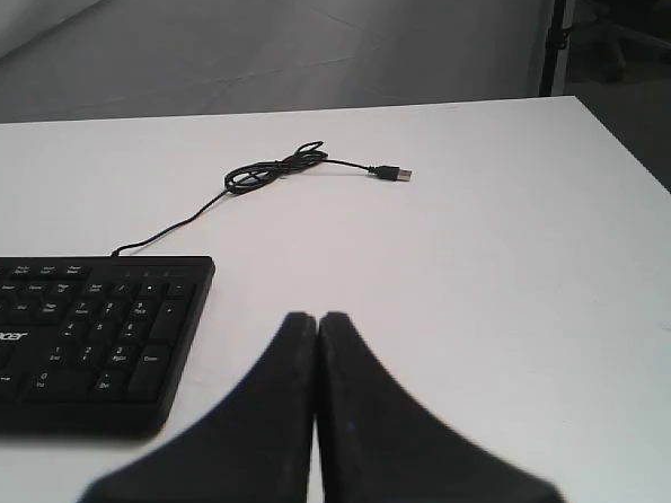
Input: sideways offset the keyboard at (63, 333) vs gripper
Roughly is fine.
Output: That's 14 centimeters left.
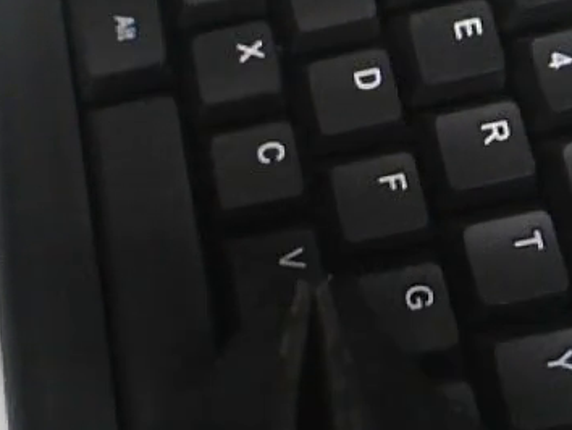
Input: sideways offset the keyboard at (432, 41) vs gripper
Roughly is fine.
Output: That's 2 centimeters right.
